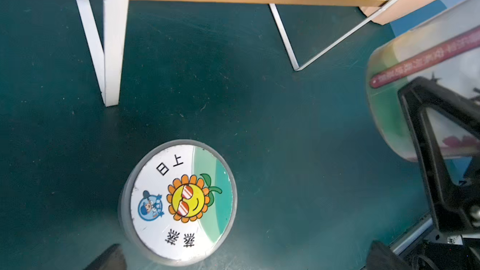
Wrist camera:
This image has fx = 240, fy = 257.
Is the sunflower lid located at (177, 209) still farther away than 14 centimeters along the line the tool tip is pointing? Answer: no
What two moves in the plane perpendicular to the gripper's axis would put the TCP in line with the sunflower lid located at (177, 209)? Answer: 48 millimeters to the left, 48 millimeters down
